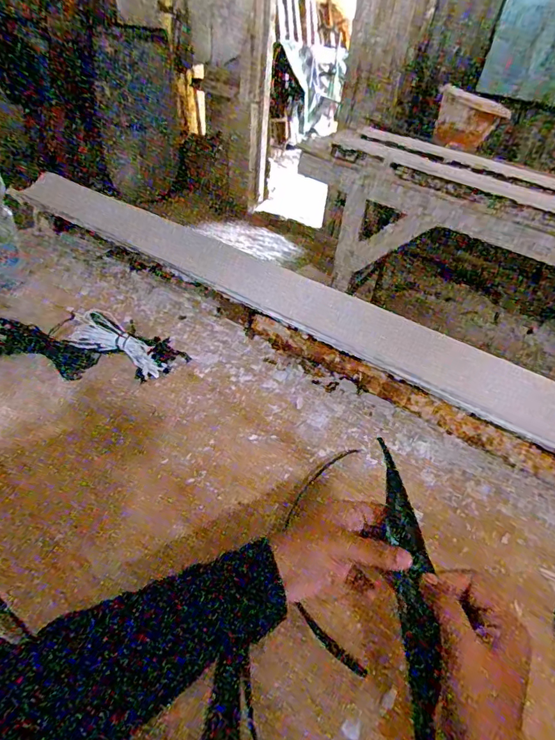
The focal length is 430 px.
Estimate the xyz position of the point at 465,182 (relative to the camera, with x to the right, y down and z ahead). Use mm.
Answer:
(552, -550, 1279)

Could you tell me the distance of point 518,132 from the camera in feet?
5.739

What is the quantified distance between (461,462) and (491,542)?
10.1 cm

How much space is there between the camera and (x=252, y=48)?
2242 mm

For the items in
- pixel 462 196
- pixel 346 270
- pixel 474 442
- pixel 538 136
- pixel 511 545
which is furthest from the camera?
pixel 538 136

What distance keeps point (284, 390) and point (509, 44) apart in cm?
198.1

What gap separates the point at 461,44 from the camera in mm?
1817

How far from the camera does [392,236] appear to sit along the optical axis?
55.33 inches

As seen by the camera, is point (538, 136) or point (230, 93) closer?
point (538, 136)

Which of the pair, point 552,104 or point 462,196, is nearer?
point 462,196

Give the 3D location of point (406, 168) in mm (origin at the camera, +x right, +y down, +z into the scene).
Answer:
(389, -608, 1311)

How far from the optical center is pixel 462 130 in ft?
5.143

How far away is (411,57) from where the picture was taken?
181.0 cm

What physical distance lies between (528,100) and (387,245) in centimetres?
104.1

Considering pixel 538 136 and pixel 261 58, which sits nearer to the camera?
pixel 538 136

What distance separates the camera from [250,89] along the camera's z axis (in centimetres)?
237.8

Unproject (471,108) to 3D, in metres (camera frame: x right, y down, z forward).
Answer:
(0.681, -0.917, 1.526)

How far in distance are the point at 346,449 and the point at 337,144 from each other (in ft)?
3.887

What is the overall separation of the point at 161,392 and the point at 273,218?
2.490 m

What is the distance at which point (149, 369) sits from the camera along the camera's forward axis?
1.838 ft

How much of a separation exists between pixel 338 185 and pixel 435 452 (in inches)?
45.45

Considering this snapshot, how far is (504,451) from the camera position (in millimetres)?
530

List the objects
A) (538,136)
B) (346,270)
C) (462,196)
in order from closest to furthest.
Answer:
(462,196)
(346,270)
(538,136)
